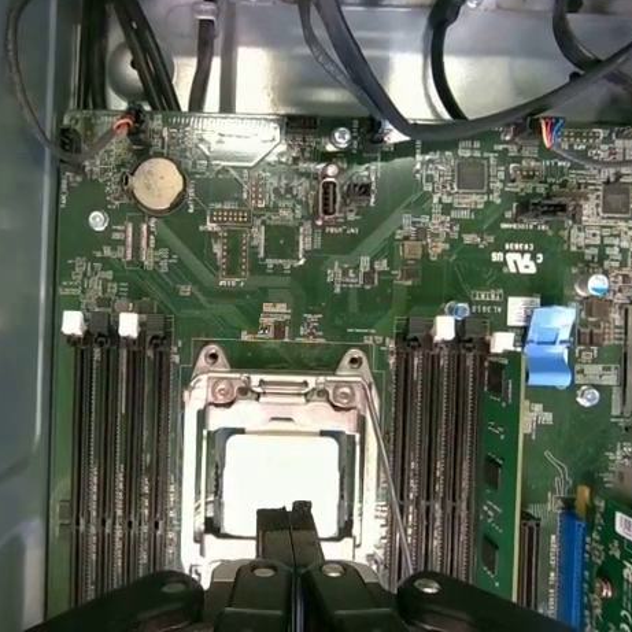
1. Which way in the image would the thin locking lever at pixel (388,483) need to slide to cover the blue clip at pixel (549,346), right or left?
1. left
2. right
2
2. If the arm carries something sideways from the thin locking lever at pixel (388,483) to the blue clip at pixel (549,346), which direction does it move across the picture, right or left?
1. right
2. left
1
